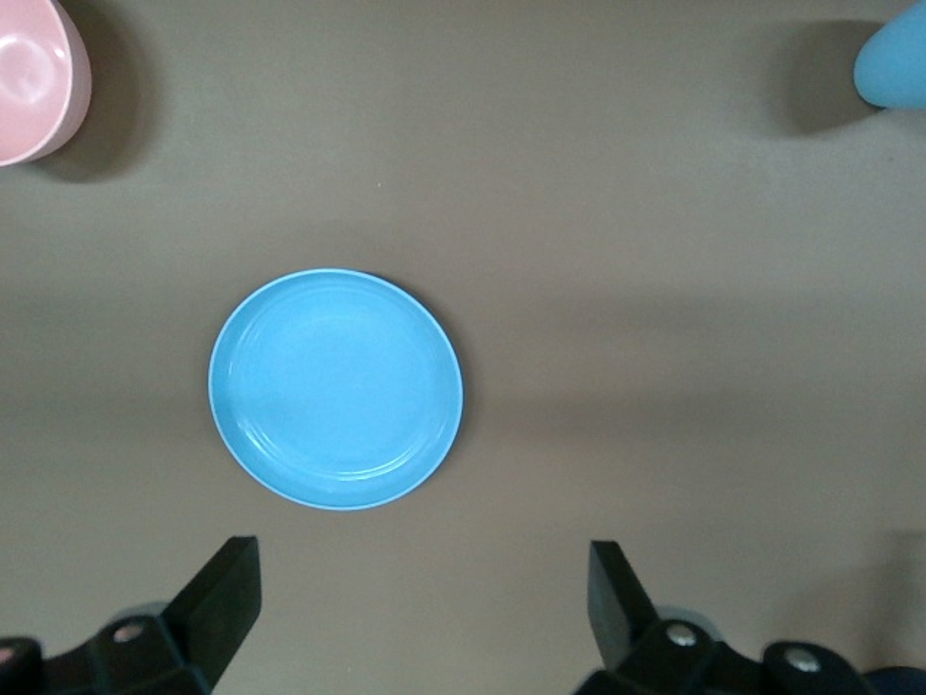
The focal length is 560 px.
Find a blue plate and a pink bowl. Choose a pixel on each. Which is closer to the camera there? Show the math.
Blue plate: pixel (336, 384), depth ≈ 45.9 cm
Pink bowl: pixel (44, 54), depth ≈ 39.0 cm
Compare the depths: 39.0 < 45.9
Closer: pink bowl
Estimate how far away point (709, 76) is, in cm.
40.6
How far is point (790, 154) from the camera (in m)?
0.420
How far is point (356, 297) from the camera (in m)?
0.440
